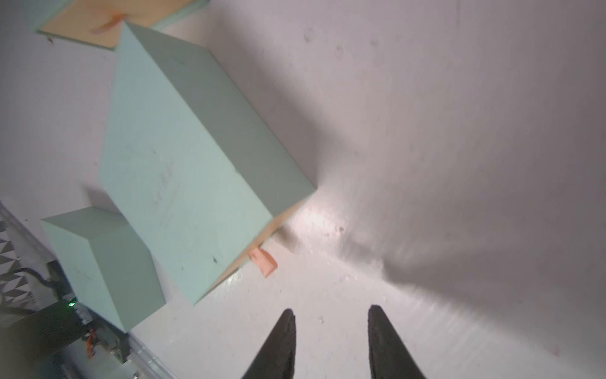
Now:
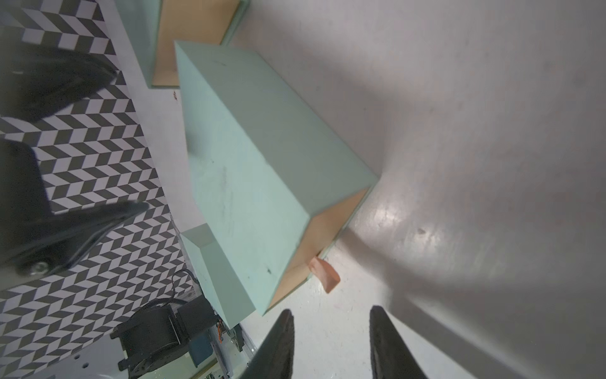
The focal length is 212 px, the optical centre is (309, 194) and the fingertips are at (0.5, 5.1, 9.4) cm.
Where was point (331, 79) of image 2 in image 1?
[288, 108]
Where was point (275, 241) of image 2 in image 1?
[232, 235]
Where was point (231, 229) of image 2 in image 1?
[166, 221]
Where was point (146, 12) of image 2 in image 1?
out of view
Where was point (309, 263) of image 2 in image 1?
[250, 253]
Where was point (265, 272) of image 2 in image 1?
[209, 261]
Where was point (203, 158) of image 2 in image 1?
[135, 144]
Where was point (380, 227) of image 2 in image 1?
[312, 225]
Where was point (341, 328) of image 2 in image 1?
[269, 308]
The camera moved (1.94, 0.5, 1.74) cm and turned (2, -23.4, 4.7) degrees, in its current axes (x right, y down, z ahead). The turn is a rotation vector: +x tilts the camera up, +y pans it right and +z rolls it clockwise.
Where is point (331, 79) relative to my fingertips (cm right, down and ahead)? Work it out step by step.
Same point in image 1: (288, 108)
Lens distortion: small
Without the rotation = (288, 108) rotated by (-2, 23.4, -4.7) degrees = (369, 112)
Shift in x = 369 − 331 = 38 px
Pixels from centre = 369 − 309 = 60 px
Depth = (focal length × move right − pixels from centre × move ahead) / shift = (212 × 1.94 − 60 × 1.74) / 38 = (411.28 − 104.4) / 38 = 306.88 / 38 = 8.1 cm
Right of the camera ≈ 0.8 cm
Down from the camera ≈ -4.1 cm
From the fingertips = (right, down, depth) − fingertips = (0.8, -4.1, 8.1) − (0.5, 5.1, 9.4) = (0.3, -9.2, -1.3) cm
Between the fingers? no
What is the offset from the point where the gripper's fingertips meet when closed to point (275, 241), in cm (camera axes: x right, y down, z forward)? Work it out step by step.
Same point in image 1: (232, 235)
Lens distortion: small
Without the rotation = (232, 235) rotated by (-2, 23.4, -4.7) degrees = (325, 243)
Shift in x = 325 − 275 = 50 px
Pixels from centre = 325 − 309 = 16 px
Depth = (focal length × move right − pixels from centre × move ahead) / shift = (212 × 1.94 − 16 × 1.74) / 50 = (411.28 − 27.84) / 50 = 383.44 / 50 = 7.7 cm
Right of the camera = (x − centre x) × depth / focal length = (275 − 309) × 7.7 / 212 = -1.2 cm
Down from the camera = (y − centre y) × depth / focal length = (241 − 194) × 7.7 / 212 = 1.7 cm
From the fingertips = (right, down, depth) − fingertips = (-1.2, 1.7, 7.7) − (0.5, 5.1, 9.4) = (-1.7, -3.4, -1.7) cm
Between the fingers? no
